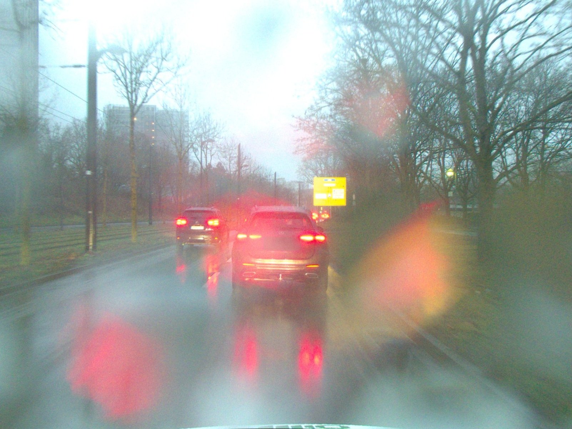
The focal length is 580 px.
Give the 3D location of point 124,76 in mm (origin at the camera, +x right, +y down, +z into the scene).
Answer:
(-6300, -5152, 22404)

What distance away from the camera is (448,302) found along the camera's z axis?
910 cm

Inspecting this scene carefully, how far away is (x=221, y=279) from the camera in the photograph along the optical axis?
10025 mm

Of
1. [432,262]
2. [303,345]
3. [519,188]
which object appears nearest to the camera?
[303,345]

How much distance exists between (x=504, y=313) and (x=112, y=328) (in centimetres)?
524

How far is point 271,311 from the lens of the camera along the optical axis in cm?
1004

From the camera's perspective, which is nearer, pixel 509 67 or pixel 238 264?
pixel 238 264

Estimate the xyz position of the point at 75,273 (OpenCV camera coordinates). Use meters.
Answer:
(-4.87, 1.30, 13.29)

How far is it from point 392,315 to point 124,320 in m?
3.93

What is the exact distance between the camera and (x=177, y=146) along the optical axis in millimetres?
33379

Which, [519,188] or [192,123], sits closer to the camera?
[192,123]

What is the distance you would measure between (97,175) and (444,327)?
527 inches

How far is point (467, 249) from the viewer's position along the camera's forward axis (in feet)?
71.4

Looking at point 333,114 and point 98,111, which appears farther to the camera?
point 333,114

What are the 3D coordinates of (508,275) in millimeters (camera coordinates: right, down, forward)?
(4990, 1302, 13040)

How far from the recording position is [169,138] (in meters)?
33.7

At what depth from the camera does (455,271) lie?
45.0 feet

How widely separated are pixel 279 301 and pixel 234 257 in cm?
107

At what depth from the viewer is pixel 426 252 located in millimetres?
20300

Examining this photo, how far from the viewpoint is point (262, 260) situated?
10091 millimetres

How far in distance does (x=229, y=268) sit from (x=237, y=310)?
689 mm

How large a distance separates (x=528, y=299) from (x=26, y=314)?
10559mm

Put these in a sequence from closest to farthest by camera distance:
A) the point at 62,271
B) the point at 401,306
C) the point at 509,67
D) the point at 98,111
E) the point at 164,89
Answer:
the point at 401,306 → the point at 62,271 → the point at 509,67 → the point at 98,111 → the point at 164,89
